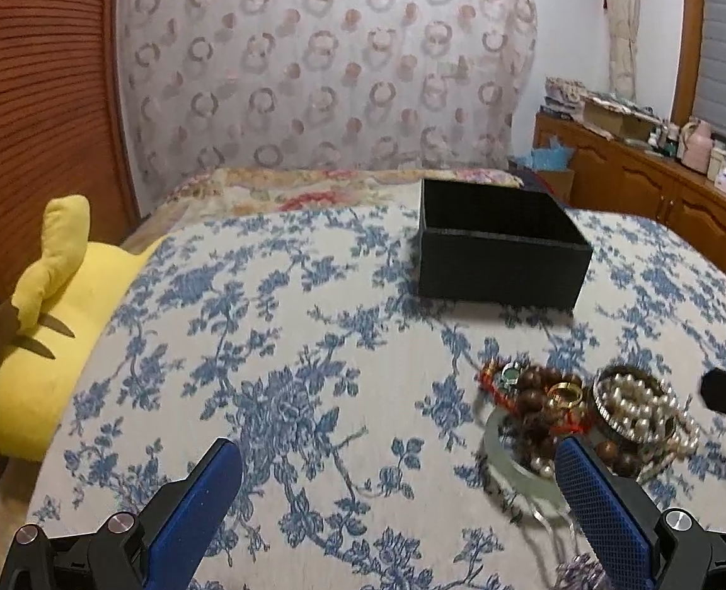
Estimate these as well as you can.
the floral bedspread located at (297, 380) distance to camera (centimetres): 22.6
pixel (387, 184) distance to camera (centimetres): 136.9
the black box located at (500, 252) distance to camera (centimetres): 25.9
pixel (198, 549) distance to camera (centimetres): 7.3
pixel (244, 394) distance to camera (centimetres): 21.6
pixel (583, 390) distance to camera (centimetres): 19.4
